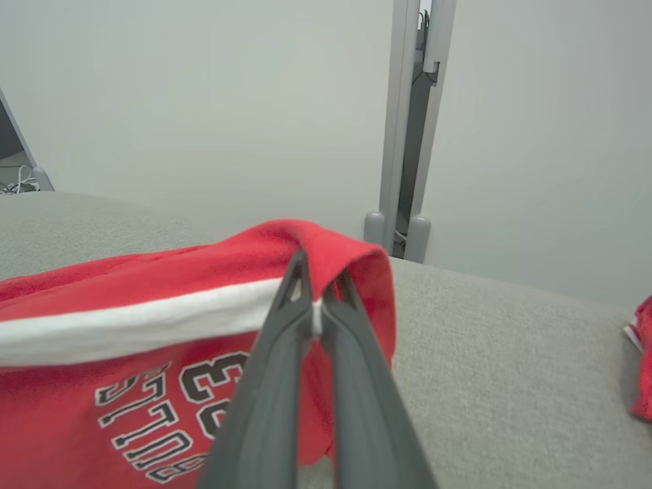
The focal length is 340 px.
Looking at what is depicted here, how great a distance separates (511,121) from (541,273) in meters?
0.293

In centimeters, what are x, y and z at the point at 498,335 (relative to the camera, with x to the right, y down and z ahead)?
(13.0, 6.8, 24.3)

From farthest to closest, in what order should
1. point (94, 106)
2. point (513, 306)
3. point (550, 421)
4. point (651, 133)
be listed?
point (94, 106) → point (651, 133) → point (513, 306) → point (550, 421)

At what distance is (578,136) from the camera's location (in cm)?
49.3

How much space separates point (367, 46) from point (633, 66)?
0.359m

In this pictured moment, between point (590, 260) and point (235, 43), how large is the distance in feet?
2.412

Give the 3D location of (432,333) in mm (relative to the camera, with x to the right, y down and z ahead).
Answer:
(79, 66, 242)

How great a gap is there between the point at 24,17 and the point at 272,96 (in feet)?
2.096

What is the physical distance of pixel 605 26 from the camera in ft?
1.388

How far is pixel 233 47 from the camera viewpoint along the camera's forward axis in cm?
60.4

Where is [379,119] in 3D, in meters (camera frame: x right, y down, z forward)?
(0.091, -0.212, 0.579)

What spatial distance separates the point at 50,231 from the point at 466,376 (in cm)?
46.5

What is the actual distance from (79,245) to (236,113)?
0.418 m

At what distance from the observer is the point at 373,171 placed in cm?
63.0

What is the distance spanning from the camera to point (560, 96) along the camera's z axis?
0.479 metres

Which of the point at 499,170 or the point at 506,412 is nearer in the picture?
the point at 506,412

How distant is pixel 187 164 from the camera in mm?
778

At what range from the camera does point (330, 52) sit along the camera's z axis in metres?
0.552

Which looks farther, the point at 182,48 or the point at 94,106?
the point at 94,106

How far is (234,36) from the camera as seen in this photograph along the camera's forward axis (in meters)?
0.592

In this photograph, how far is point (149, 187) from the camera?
34.16 inches

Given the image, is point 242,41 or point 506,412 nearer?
point 506,412

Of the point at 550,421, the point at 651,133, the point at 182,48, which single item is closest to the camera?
the point at 550,421
